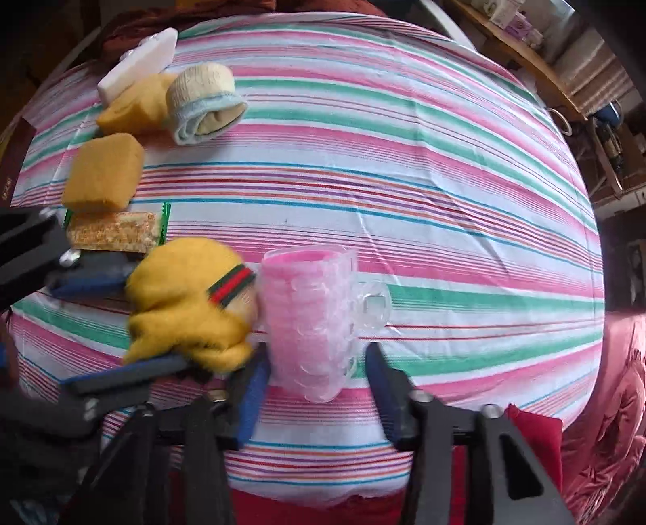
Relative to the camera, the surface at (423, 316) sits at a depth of 15.7 cm.
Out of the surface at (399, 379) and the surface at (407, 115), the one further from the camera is the surface at (407, 115).
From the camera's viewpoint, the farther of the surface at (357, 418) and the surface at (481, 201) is the surface at (481, 201).
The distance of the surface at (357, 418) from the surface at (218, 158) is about 20.3 cm.
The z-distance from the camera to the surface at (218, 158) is 15.7 cm.
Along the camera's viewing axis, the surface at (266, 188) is 15.7 cm out.
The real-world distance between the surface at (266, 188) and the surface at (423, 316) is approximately 13.6 cm.
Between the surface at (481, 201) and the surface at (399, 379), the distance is 17.6 cm.
